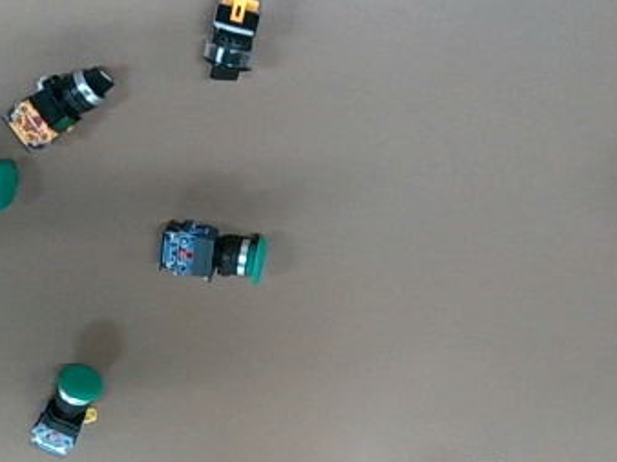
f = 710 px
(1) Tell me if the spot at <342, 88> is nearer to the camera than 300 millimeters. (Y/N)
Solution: N
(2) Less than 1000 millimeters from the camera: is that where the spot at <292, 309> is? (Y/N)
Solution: Y
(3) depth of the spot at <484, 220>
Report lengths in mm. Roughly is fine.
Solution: 558 millimeters
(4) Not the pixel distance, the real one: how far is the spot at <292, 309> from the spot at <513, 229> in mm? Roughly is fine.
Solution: 190 millimeters
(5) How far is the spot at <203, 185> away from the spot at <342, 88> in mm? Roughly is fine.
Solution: 129 millimeters
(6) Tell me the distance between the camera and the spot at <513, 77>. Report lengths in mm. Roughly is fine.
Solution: 517 millimeters
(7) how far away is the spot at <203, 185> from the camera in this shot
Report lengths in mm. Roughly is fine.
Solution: 546 millimeters
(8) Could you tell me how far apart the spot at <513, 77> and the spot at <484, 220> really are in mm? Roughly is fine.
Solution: 113 millimeters
